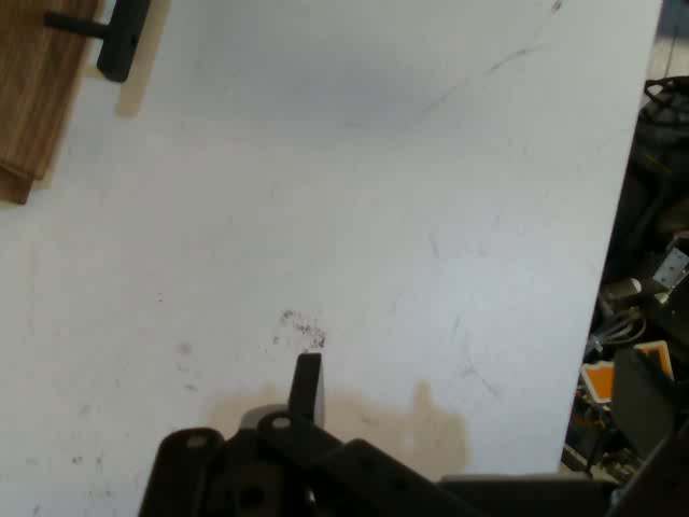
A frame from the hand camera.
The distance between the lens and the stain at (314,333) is 16.9 inches.
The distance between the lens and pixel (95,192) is 17.8 inches.
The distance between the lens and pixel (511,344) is 16.6 inches.
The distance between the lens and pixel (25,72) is 15.5 inches.
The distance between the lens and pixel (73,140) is 18.1 inches.
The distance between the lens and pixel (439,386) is 16.5 inches.
